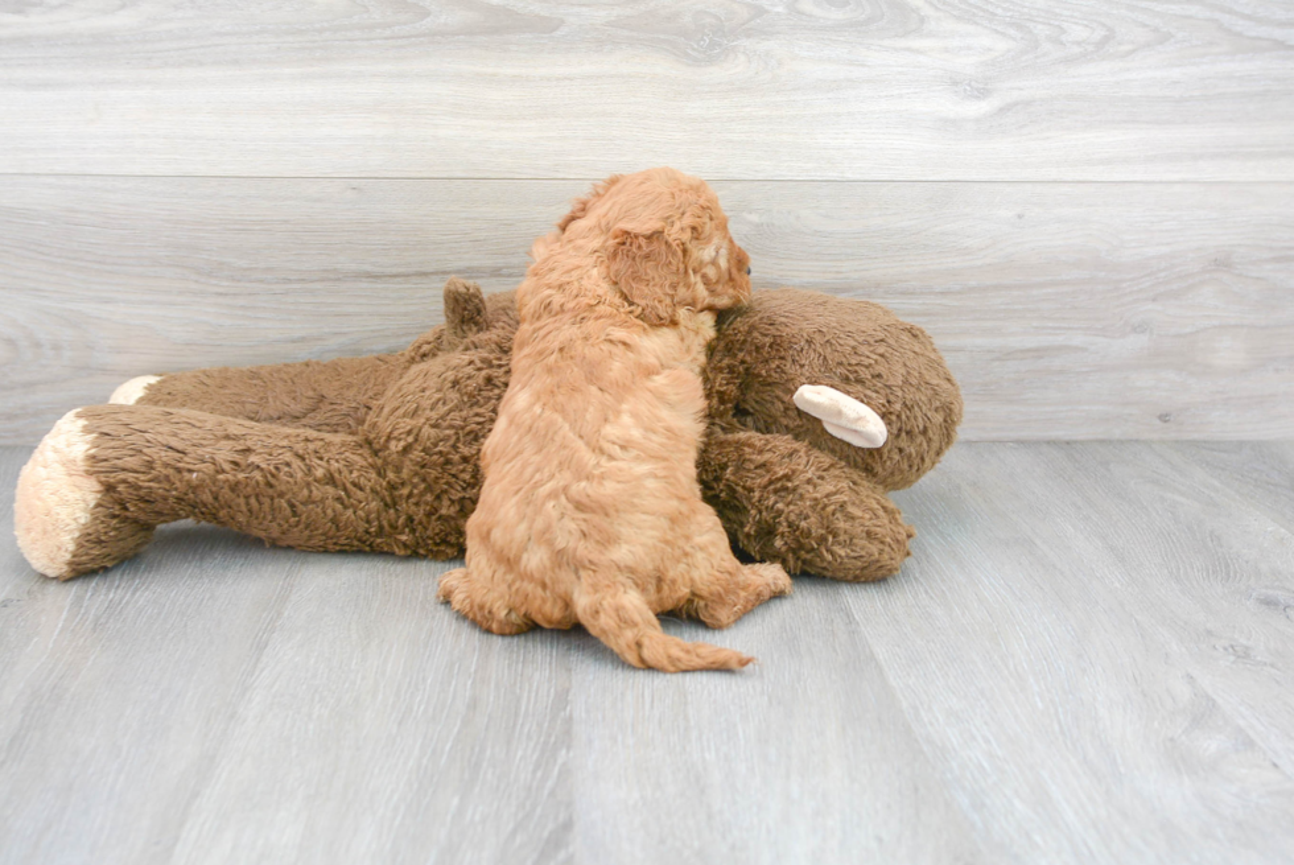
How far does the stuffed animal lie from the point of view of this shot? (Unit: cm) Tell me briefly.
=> Maybe 98.8 centimeters.
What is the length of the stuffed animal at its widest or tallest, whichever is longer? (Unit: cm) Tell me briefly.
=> close to 63.0 centimeters
